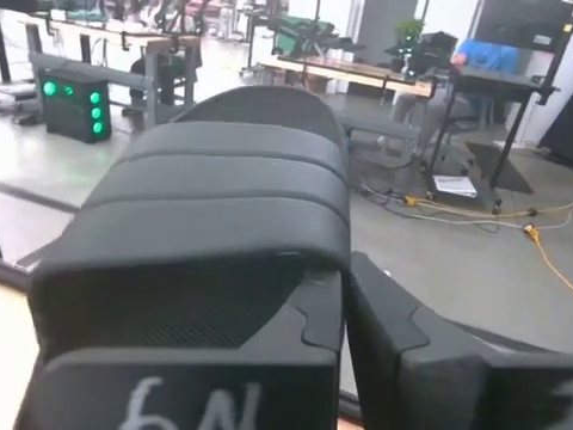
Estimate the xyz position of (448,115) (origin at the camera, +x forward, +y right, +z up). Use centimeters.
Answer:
(286.2, 122.1, 75.2)

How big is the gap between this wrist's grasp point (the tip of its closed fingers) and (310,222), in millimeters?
20

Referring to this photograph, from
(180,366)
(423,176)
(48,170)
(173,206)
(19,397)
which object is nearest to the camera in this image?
(180,366)

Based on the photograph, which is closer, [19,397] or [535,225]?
[19,397]

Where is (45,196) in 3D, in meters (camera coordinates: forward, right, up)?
(2.164, -1.330, 0.102)

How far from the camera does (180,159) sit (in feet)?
0.500

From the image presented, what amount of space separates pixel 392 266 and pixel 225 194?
7.076 feet

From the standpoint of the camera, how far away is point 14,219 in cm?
194.9

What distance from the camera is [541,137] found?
473.8 centimetres

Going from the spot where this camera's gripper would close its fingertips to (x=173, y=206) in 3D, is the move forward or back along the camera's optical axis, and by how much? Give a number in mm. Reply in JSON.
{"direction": "forward", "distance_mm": 27}

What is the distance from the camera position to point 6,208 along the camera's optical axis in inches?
79.57

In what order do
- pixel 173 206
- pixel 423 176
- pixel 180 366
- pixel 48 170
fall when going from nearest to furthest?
pixel 180 366
pixel 173 206
pixel 48 170
pixel 423 176

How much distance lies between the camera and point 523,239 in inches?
106.58

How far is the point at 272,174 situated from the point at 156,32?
3233 millimetres

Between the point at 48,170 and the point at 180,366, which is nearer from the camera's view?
the point at 180,366

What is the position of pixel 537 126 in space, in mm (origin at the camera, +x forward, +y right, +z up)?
(4698, 3151, 1114)

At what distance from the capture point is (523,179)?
12.713 ft

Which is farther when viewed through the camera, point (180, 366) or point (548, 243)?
point (548, 243)

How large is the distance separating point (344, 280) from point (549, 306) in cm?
247.4

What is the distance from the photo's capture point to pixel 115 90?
127.99 inches

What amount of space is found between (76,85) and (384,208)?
2376mm

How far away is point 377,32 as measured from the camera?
360.2 cm

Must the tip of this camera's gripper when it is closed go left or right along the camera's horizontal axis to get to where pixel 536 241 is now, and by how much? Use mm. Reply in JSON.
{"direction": "right", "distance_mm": 1778}

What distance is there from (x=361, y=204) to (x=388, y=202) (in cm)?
26.1

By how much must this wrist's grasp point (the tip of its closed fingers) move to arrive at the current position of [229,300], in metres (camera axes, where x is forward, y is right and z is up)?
(0.011, -0.031, -0.009)

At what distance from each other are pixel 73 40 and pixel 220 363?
386.3cm

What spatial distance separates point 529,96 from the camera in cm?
255.8
